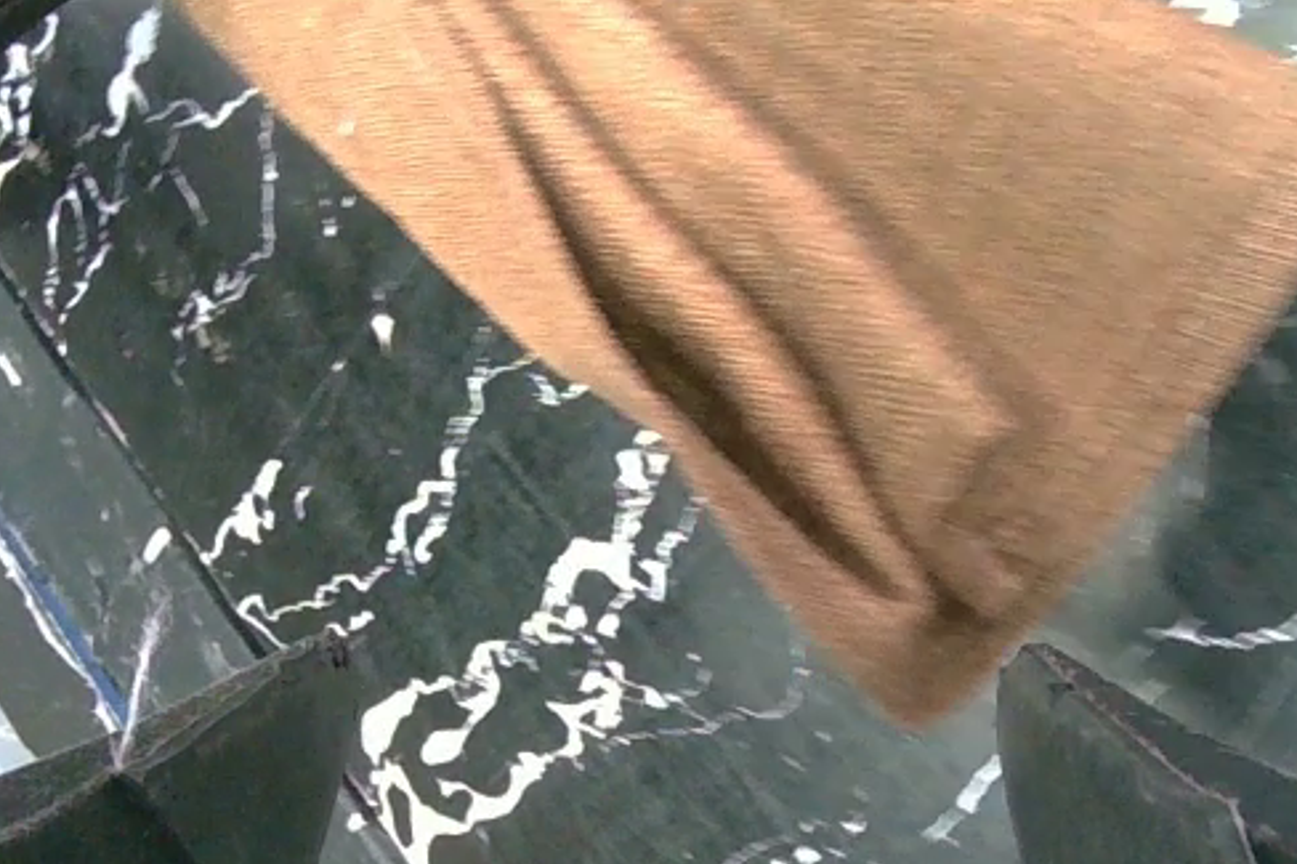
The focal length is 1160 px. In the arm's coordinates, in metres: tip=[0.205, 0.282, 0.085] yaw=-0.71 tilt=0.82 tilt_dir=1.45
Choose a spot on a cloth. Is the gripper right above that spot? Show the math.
Cloth: pixel (878, 198)
Going straight down, the gripper lands at: (826, 582)
Gap right in the picture ≈ 0.004 m
Gap up in the picture ≈ 0.061 m
Picture right, in the arm's axes = (cos(yaw), sin(yaw)) = (cos(-0.71), sin(-0.71)) = (0.758, -0.652)
Picture up, in the arm's axes = (-sin(yaw), cos(yaw)) = (0.652, 0.758)
Move = gap right × picture right + gap up × picture up = 0.004 × (0.758, -0.652) + 0.061 × (0.652, 0.758) = (0.043, 0.044) m
Goal = tip + move = (0.205, 0.282) + (0.043, 0.044) = (0.248, 0.326) m
Distance to move = √(0.043² + 0.044²) = 0.062 m
Lined up (within 0.02 m)? 0.062 ≥ 0.02, so no
